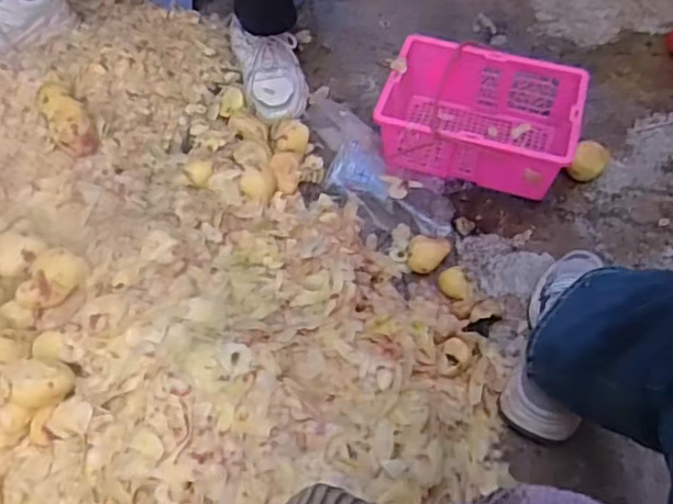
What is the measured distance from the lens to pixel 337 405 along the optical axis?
75.5 centimetres

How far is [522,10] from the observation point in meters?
1.28

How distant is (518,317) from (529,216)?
0.17 metres

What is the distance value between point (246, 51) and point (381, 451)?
733mm

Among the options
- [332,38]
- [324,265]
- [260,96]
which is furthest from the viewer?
[332,38]

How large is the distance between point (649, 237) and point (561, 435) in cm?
35.6

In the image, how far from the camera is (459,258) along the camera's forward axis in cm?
98.2

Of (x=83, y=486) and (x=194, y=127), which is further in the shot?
(x=194, y=127)

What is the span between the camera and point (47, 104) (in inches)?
42.34

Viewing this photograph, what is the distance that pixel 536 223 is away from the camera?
1.00 metres

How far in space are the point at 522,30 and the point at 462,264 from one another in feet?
1.79

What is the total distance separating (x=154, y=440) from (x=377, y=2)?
3.103 feet

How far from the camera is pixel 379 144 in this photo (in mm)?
1059

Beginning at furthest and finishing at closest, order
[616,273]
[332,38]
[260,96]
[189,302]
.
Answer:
[332,38] > [260,96] > [189,302] > [616,273]

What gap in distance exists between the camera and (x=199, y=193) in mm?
1047

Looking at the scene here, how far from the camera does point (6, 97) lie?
1101 mm

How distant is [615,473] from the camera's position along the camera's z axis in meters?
0.80

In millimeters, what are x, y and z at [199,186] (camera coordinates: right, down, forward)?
(-212, -102, 1053)

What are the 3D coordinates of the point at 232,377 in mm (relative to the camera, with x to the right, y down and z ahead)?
(-113, 137, 739)

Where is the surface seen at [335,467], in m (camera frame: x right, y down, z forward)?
(-0.001, 0.216, 0.677)

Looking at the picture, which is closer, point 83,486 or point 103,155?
point 83,486

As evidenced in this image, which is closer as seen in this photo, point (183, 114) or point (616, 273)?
point (616, 273)

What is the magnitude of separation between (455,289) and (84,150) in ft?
1.99
